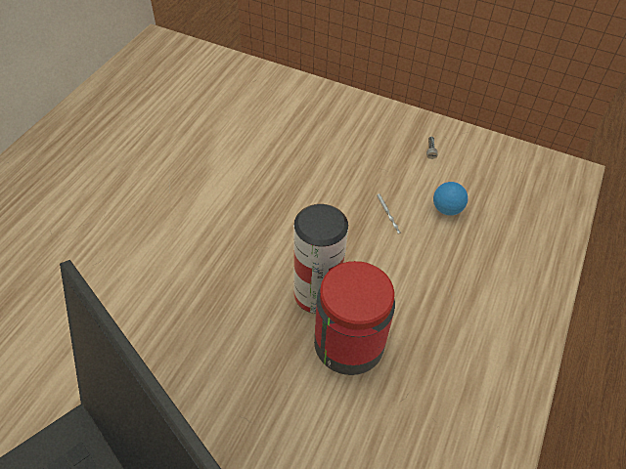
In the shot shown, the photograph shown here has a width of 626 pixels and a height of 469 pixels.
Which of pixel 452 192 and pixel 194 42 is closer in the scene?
pixel 452 192

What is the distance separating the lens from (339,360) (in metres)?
0.588

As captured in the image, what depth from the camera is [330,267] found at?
1.930 feet

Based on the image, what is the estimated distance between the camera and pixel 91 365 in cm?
48.1

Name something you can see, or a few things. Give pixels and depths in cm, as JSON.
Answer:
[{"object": "can", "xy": [317, 249], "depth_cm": 56.2}]

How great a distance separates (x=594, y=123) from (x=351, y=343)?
0.822 meters

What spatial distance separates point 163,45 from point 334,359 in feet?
2.072

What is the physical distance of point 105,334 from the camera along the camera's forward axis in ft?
1.357

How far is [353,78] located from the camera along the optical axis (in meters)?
1.298

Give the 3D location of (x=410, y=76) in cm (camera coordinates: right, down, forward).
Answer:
(20.3, -33.0, 123.0)

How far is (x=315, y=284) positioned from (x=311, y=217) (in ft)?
0.257

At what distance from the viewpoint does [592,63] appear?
1.044m

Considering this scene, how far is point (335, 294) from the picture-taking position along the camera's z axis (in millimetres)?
548

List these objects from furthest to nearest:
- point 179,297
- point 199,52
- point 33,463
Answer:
point 199,52 → point 179,297 → point 33,463

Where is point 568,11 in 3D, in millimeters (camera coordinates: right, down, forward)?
(433, -378, 997)

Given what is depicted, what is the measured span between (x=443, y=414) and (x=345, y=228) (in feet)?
0.703

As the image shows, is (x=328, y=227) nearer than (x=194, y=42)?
Yes

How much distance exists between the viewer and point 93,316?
1.381ft
